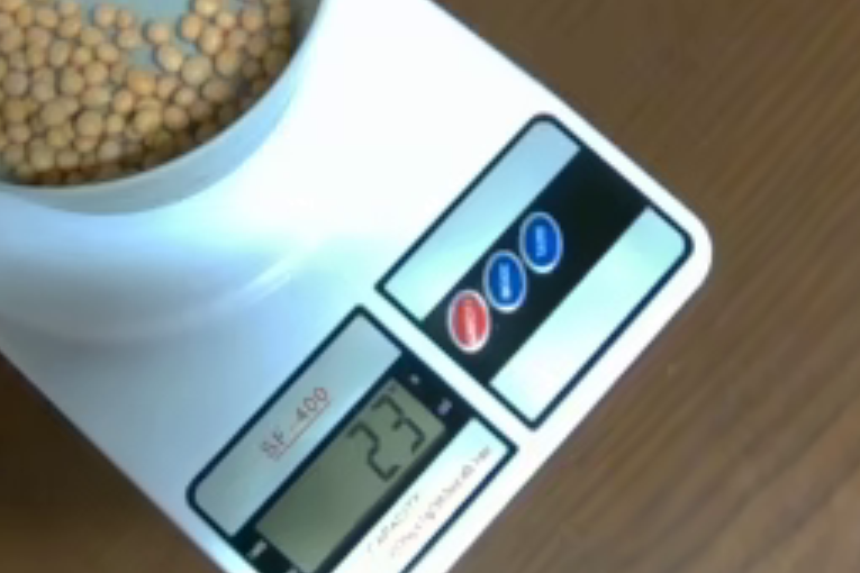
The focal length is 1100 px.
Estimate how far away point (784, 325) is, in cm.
29.7
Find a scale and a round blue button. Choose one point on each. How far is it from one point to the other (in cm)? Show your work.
Scale: pixel (332, 338), depth ≈ 28.7 cm
Round blue button: pixel (504, 271), depth ≈ 29.0 cm
Gap in the image plane ≈ 4.9 cm
Depth gap = 29.0 − 28.7 = 0.3 cm
Total distance = √(gap in the image plane² + depth gap²) = √(4.9² + 0.3²) = 4.9 cm
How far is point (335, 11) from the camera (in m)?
0.30
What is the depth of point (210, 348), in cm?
28.7
